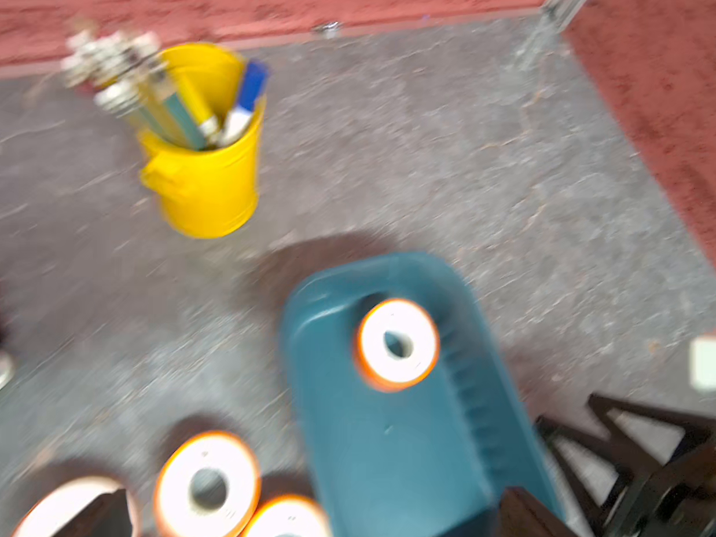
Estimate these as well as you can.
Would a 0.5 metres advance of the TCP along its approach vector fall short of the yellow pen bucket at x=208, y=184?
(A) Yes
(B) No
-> B
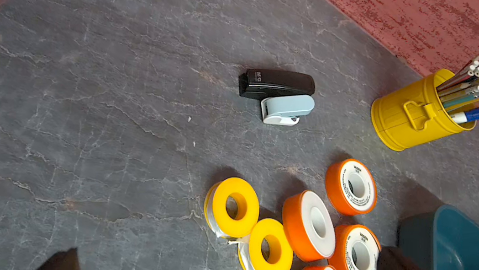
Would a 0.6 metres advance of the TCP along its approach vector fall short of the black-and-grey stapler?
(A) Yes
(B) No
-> B
